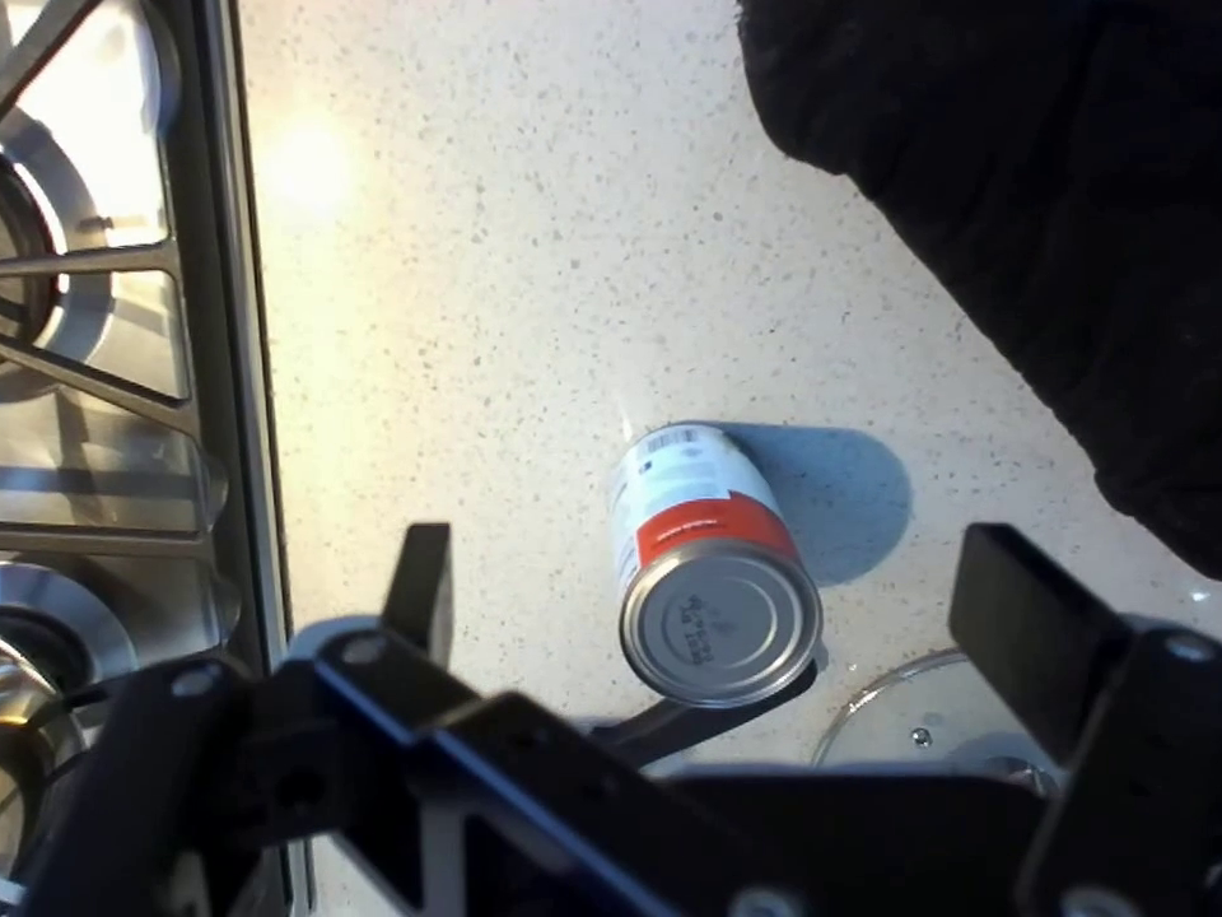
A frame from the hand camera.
To fit around the can, the fingers should spread 6.6 centimeters.
The depth of the dark oven mitt is 35.4 centimeters.
